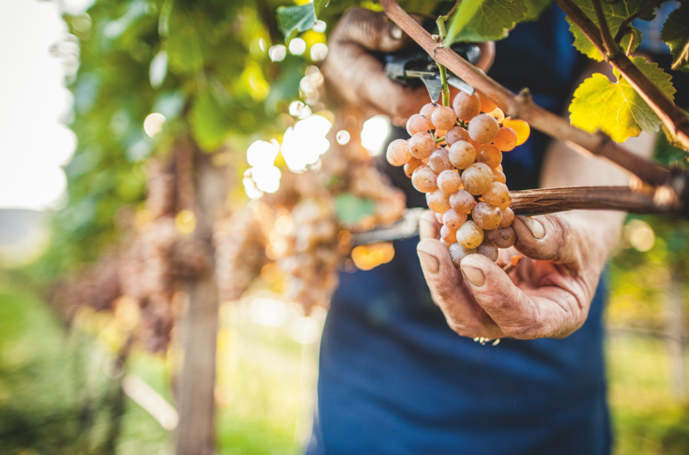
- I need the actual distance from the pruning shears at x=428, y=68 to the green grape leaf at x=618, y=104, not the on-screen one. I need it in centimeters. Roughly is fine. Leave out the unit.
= 11
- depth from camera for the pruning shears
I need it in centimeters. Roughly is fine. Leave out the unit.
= 23
